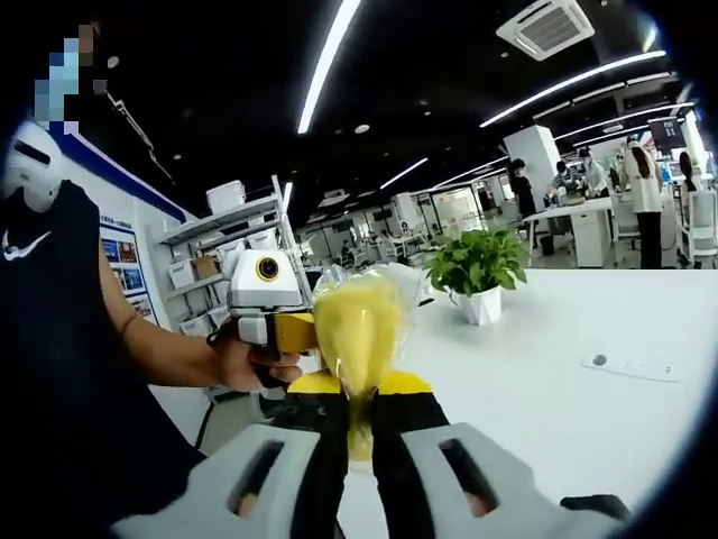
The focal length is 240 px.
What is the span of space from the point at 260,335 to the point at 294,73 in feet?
8.287

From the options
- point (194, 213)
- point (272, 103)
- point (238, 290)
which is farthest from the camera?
point (194, 213)

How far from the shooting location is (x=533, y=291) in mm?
781

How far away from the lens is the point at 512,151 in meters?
4.145

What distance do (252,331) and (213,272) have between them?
231.9 centimetres

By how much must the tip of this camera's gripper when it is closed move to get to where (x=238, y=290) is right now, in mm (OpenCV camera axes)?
(-140, -30, 96)

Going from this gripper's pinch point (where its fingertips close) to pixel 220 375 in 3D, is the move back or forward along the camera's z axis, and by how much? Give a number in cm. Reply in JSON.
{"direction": "forward", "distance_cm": 10.7}

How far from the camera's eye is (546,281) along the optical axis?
804 millimetres

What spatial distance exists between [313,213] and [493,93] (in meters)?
4.735

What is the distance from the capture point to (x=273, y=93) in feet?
6.198

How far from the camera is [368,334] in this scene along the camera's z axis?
0.098 m

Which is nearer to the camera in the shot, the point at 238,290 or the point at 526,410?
the point at 238,290

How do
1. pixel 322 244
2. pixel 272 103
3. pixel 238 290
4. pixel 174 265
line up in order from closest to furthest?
pixel 238 290 → pixel 174 265 → pixel 272 103 → pixel 322 244

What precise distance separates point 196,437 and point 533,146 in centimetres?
700.5

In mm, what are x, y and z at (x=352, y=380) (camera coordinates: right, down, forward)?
(-4, 50, 95)

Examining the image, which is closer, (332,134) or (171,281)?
(171,281)

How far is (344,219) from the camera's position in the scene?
19.251 ft

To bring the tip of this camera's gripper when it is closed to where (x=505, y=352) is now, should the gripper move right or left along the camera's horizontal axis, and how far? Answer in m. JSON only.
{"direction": "right", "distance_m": 0.383}

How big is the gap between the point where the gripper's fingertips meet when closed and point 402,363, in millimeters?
618

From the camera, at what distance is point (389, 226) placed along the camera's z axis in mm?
5948

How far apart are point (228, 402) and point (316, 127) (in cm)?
364.8

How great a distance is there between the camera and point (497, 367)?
1.600 feet

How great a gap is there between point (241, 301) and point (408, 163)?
5.542 metres

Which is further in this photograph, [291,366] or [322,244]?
[322,244]

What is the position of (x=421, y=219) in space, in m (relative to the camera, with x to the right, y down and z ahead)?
(1.479, -1.148, 5.635)

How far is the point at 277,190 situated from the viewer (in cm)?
211.1

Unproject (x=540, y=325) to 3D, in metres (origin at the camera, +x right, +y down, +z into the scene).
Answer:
(0.551, 0.182, 0.559)
